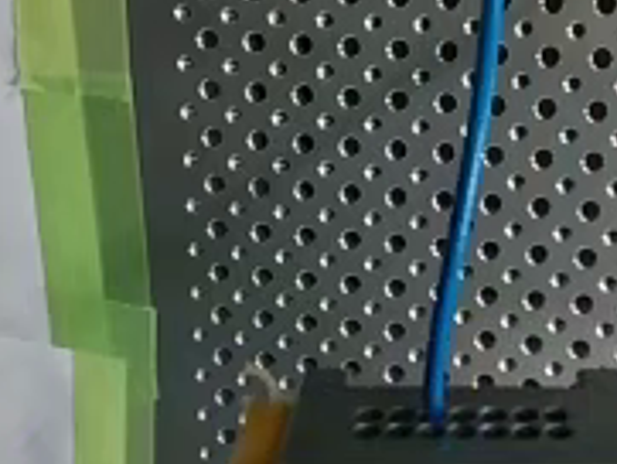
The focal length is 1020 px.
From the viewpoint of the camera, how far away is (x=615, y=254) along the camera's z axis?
40.3 centimetres

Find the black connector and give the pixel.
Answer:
[461, 448]

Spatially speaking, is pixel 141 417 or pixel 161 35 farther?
pixel 141 417

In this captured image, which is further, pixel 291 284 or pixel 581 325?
pixel 291 284

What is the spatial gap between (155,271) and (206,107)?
7.9cm

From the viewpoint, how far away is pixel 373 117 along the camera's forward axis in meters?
0.422

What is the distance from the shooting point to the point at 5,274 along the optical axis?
495mm

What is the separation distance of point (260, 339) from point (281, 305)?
19 mm

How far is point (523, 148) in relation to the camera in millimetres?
403

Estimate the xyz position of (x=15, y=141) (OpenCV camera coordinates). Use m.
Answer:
(-0.126, -0.039, 0.474)

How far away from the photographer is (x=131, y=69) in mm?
448

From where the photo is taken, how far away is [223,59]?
434 millimetres

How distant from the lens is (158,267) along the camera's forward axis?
0.470 meters

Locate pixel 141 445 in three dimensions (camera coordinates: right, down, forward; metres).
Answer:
(-0.079, 0.102, 0.499)

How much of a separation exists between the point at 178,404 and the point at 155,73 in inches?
5.96

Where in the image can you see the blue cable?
(472, 158)

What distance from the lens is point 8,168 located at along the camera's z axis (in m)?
0.479

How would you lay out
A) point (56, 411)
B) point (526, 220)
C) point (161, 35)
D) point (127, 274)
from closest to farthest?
point (526, 220) → point (161, 35) → point (127, 274) → point (56, 411)

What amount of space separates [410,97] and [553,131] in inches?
2.32
